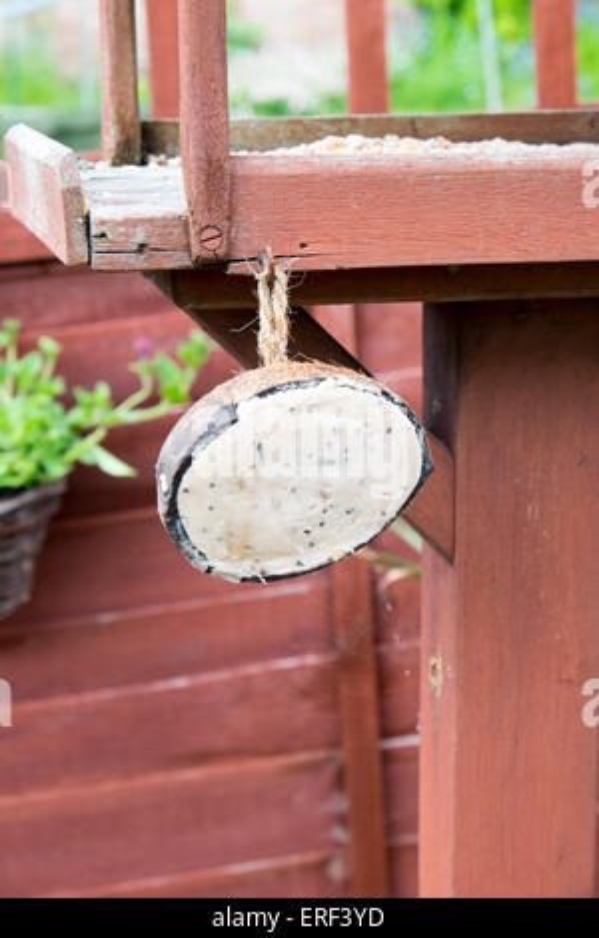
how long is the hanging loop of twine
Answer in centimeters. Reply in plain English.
Measured end to end, the hanging loop of twine is approximately 4.5 cm.
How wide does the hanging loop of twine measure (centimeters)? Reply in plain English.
In reality, the hanging loop of twine is 1.2 cm wide.
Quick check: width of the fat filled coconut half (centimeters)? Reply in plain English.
The estimated width of the fat filled coconut half is 11.0 cm.
